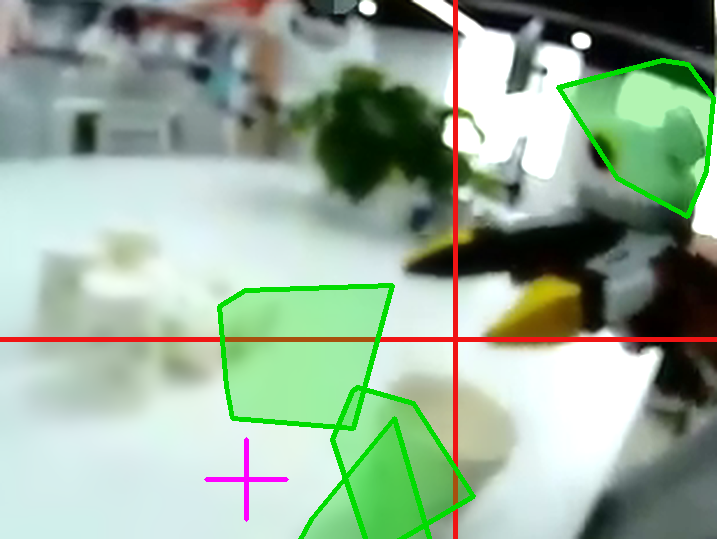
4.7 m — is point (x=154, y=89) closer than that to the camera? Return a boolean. true
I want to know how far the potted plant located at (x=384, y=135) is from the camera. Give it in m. 0.82 m
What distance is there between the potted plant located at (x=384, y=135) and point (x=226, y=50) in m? 5.19 m
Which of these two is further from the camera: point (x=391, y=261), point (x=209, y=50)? point (x=209, y=50)
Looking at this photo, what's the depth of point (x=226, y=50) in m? 5.20 m
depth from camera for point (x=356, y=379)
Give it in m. 0.42 m
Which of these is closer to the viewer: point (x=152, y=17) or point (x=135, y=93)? point (x=135, y=93)
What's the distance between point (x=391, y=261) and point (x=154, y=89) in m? 2.74 m
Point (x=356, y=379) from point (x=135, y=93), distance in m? 3.00 m
